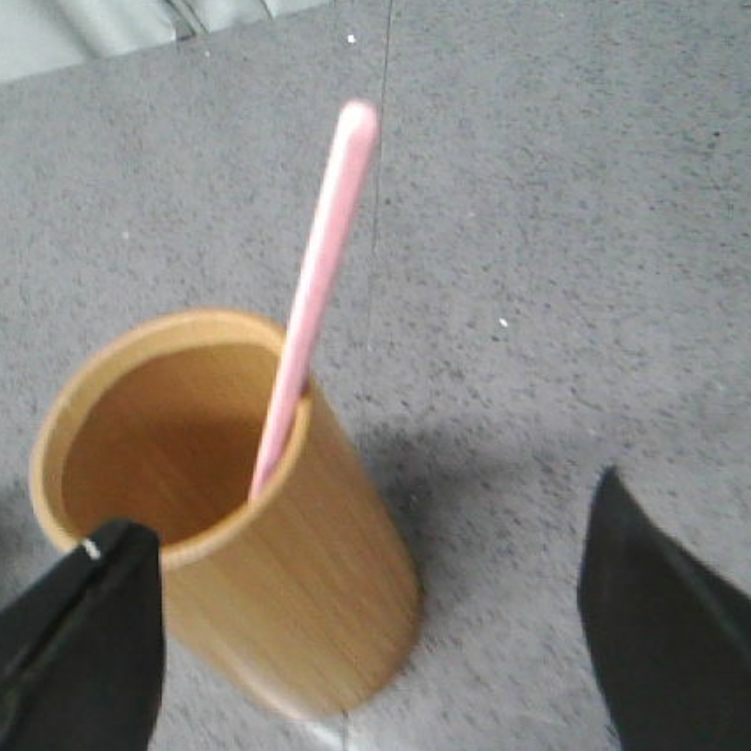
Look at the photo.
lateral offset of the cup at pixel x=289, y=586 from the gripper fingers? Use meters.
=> Looks like 0.020 meters left.
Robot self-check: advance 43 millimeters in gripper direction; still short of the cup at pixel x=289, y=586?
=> Yes.
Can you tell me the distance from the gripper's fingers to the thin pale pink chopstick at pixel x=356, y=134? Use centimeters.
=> 8.4 centimeters from the fingertips.
